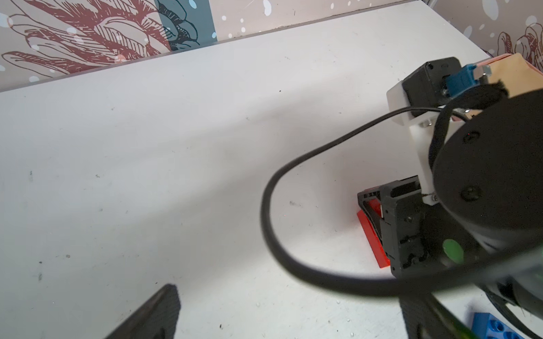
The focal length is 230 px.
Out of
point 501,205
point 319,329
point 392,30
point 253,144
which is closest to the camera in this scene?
point 501,205

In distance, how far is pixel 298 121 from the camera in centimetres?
35.2

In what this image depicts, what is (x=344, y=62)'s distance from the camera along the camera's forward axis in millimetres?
422

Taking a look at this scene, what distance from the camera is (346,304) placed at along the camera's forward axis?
24.4cm

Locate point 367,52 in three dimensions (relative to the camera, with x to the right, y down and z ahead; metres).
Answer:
(0.194, -0.219, 0.441)

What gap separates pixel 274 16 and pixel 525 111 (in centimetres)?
49.4

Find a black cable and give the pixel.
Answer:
(268,209)

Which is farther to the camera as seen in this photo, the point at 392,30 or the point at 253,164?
the point at 392,30

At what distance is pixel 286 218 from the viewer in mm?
282

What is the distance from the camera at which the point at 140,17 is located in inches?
15.16

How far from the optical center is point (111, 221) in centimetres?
27.3

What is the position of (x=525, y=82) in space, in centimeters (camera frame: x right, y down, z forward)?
(49.6, -16.0, 40.9)

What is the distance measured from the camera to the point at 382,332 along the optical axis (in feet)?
0.766

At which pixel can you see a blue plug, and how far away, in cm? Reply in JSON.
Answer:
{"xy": [457, 81], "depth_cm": 14.3}

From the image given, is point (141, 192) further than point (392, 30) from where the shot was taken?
No

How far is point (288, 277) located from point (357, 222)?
105 millimetres

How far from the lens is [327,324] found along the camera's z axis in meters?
0.235

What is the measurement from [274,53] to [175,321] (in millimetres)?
417

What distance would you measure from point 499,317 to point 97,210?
1.519 feet
